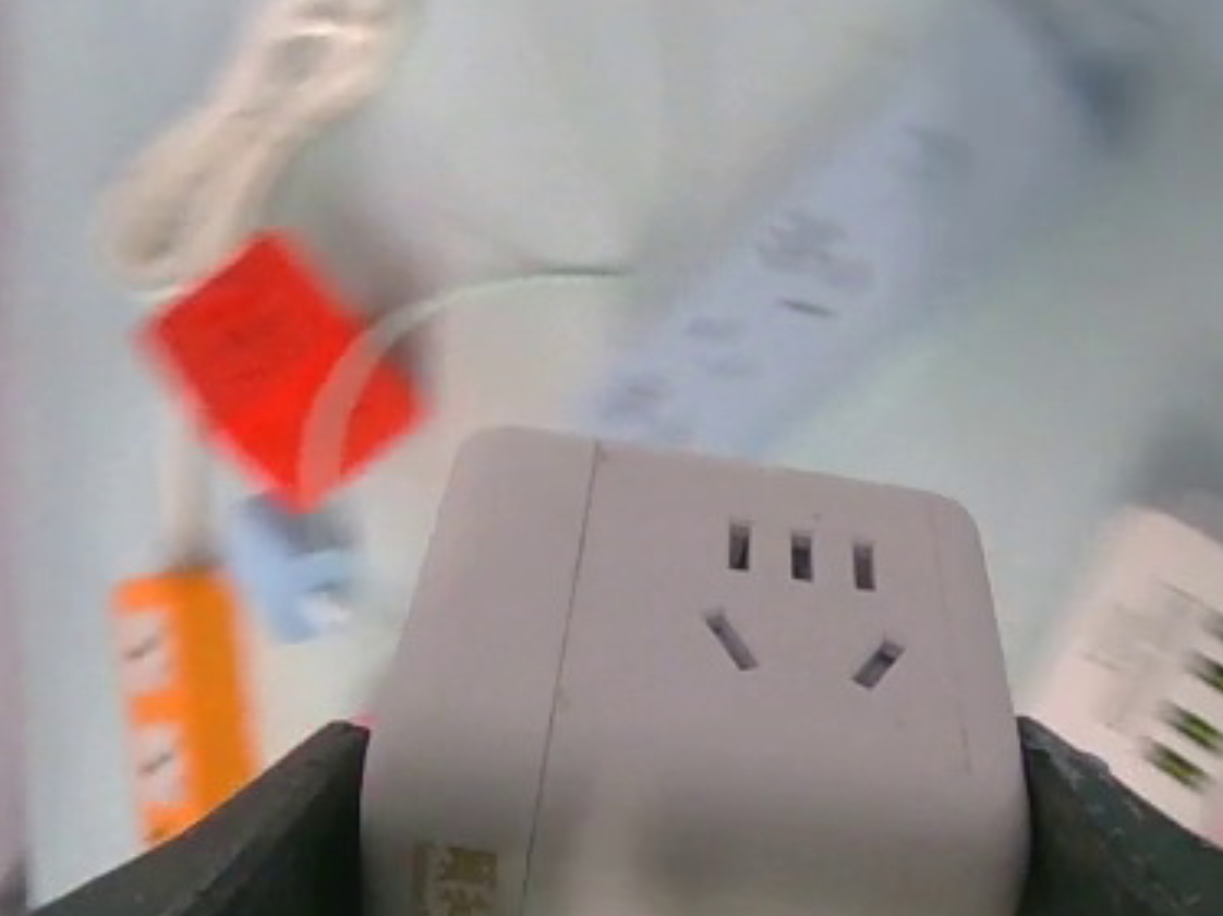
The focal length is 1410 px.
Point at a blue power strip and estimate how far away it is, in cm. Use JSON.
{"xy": [953, 165], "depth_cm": 31.4}
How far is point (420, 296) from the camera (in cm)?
49.2
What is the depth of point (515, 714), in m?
0.117
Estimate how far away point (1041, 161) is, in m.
0.300
